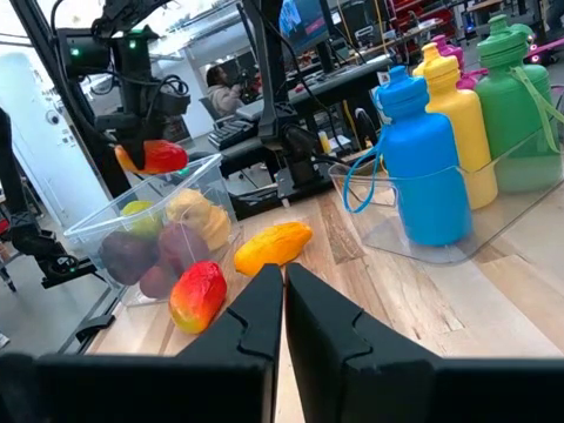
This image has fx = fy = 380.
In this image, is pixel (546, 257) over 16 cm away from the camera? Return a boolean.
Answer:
True
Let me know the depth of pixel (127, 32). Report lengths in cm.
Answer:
About 57.2 cm
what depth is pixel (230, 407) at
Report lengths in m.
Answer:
About 0.035 m
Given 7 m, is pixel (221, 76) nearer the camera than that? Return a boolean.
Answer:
True
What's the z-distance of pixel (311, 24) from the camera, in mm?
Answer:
About 1072 mm
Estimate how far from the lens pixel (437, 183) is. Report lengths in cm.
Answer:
About 39.9 cm
